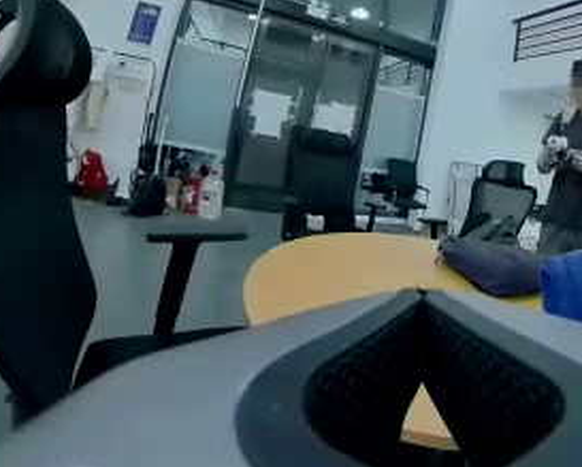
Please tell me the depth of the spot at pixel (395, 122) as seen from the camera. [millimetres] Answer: Around 4175 mm.
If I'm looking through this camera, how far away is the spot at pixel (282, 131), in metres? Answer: Around 3.973 m.
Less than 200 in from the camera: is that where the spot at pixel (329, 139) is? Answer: Yep.
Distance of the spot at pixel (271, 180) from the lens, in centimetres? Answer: Around 414.8 cm.
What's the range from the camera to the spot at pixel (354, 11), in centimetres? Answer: Around 361.6 cm.
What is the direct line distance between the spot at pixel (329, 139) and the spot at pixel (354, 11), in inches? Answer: Around 103.5 in.
